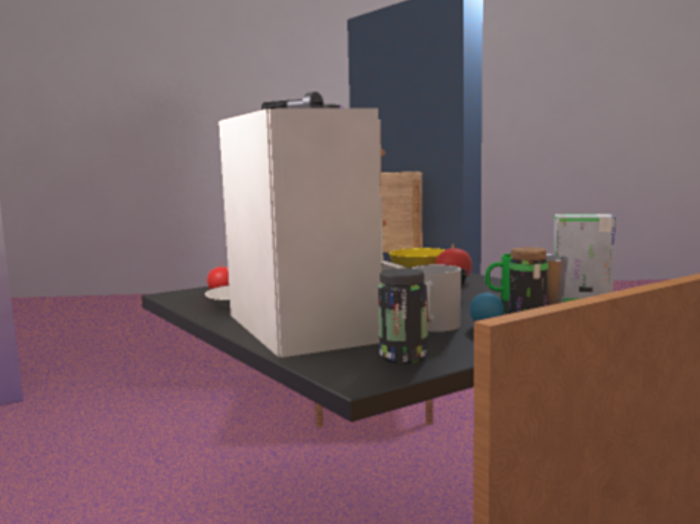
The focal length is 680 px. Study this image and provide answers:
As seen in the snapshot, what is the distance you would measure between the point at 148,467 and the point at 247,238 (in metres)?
1.244

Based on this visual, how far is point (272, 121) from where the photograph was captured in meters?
0.951

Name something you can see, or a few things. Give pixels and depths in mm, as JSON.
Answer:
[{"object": "mug", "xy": [442, 297], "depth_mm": 1115}, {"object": "ball", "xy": [486, 307], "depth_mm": 1115}, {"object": "jar", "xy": [402, 315], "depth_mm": 936}, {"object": "box", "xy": [587, 253], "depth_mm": 1258}]

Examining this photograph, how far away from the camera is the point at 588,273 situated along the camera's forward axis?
1.263m

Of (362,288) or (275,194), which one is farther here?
(362,288)

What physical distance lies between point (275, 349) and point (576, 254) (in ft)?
1.979

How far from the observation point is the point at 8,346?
2618 millimetres

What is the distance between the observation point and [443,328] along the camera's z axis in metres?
1.123

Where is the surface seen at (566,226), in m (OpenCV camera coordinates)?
(0.399, -0.065, 1.259)

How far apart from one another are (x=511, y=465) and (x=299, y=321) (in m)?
0.450

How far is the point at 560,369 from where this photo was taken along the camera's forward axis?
654 mm

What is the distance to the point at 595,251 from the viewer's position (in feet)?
4.116

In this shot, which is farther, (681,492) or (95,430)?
(95,430)

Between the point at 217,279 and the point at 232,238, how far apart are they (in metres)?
0.265

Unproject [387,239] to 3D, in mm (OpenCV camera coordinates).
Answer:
(145, -85, 2623)

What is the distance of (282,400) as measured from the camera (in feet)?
8.526

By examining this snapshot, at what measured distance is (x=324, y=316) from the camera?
1021 mm
